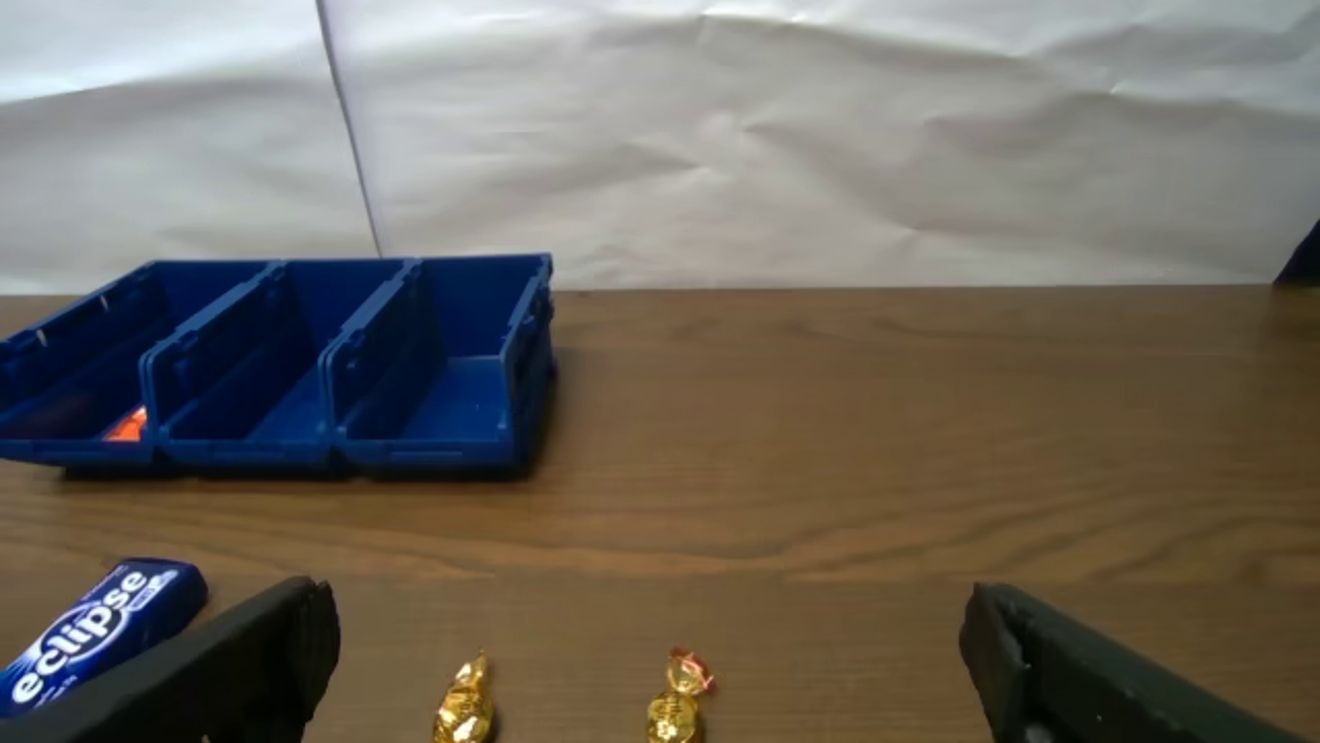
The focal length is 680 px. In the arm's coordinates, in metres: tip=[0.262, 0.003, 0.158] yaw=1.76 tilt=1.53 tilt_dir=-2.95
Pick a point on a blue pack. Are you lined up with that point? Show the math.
Blue pack: at (93, 622)
Going straight down, the gripper lands: below the picture
Offset right in the picture ≈ -0.239 m
Offset up in the picture ≈ 0.110 m
Picture right, in the arm's axes = (cos(yaw), sin(yaw)) = (cos(1.76), sin(1.76)) = (-0.188, 0.982)
Picture up, in the arm's axes = (-sin(yaw), cos(yaw)) = (-0.982, -0.188)
Move = offset right × picture right + offset up × picture up = -0.239 × (-0.188, 0.982) + 0.110 × (-0.982, -0.188) = (-0.063, -0.255) m
Target = tip + move = (0.262, 0.003) + (-0.063, -0.255) = (0.199, -0.252) m
Distance to move = √((-0.063)² + (-0.255)²) = 0.263 m
Lined up (within 0.02 m)? 0.263 ≥ 0.02, so no
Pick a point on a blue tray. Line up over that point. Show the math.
Blue tray: at (444, 382)
Going straight down, the gripper lands: below the picture
Offset right in the picture ≈ -0.163 m
Offset up in the picture ≈ 0.331 m
Picture right, in the arm's axes = (cos(yaw), sin(yaw)) = (cos(1.76), sin(1.76)) = (-0.188, 0.982)
Picture up, in the arm's axes = (-sin(yaw), cos(yaw)) = (-0.982, -0.188)
Move = offset right × picture right + offset up × picture up = -0.163 × (-0.188, 0.982) + 0.331 × (-0.982, -0.188) = (-0.294, -0.222) m
Target = tip + move = (0.262, 0.003) + (-0.294, -0.222) = (-0.032, -0.219) m
Distance to move = √((-0.294)² + (-0.222)²) = 0.368 m
Already lined up (within 0.02 m)? 0.368 ≥ 0.02, so no
